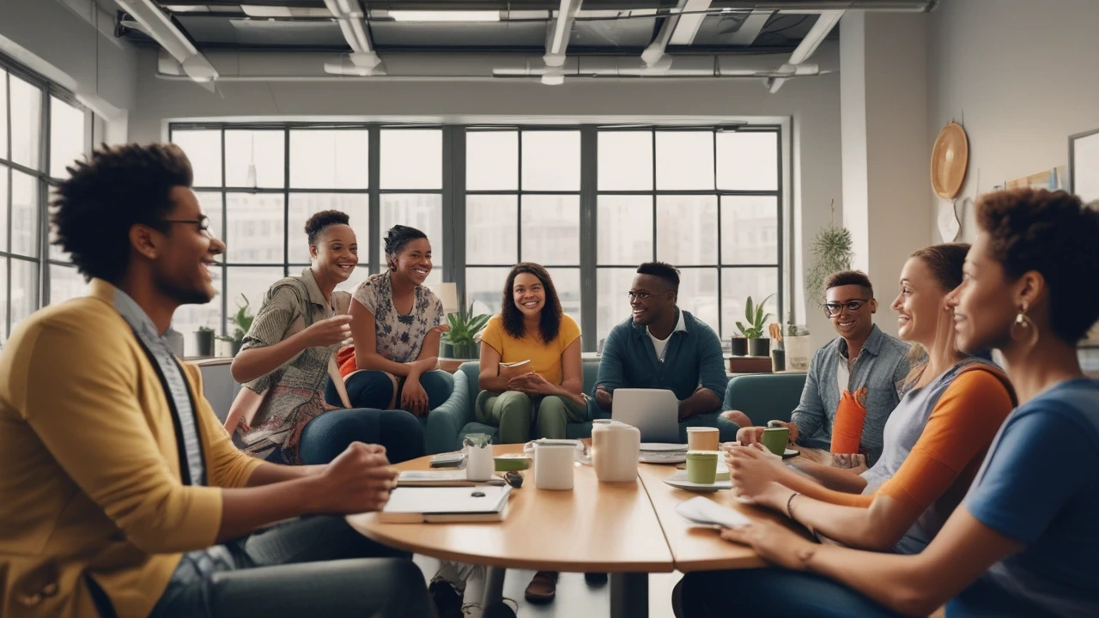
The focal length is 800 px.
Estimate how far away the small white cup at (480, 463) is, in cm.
179.1
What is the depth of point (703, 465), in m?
1.75
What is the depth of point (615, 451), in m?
1.89
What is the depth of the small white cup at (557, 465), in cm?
178.7
